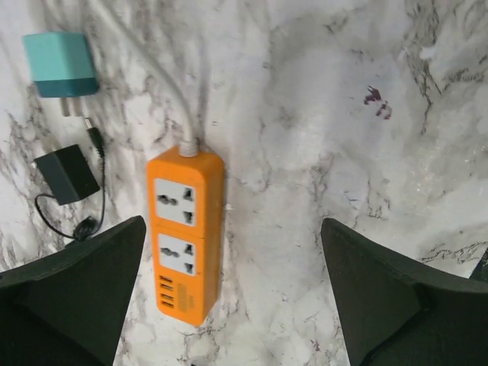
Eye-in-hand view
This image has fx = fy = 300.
grip width for the black adapter: 4 centimeters.
range to the teal plug: 21 centimeters.
the orange power strip est. width: 6 centimeters.
range to the orange power strip: 23 centimeters.
